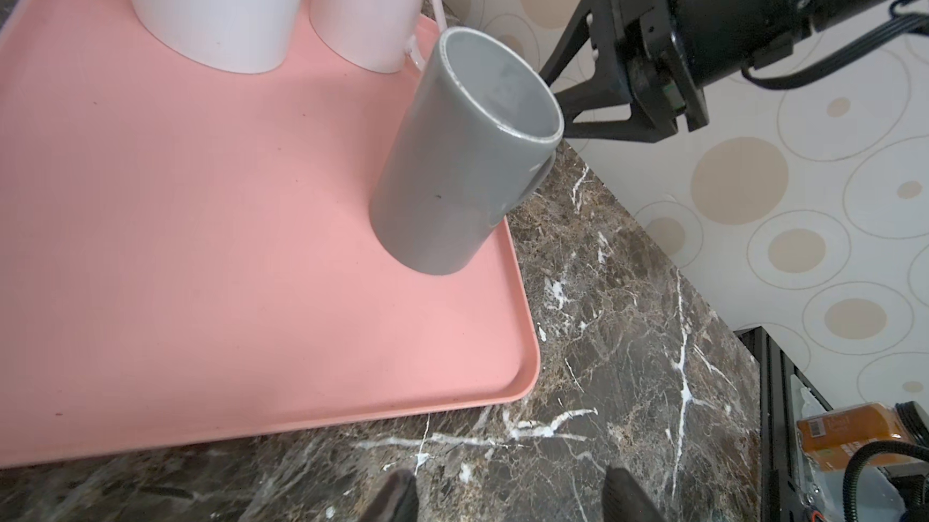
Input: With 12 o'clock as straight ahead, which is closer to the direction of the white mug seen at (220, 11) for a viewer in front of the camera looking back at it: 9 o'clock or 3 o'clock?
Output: 3 o'clock.
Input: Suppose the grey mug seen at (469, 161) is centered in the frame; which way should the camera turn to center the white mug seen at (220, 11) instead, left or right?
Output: Left.
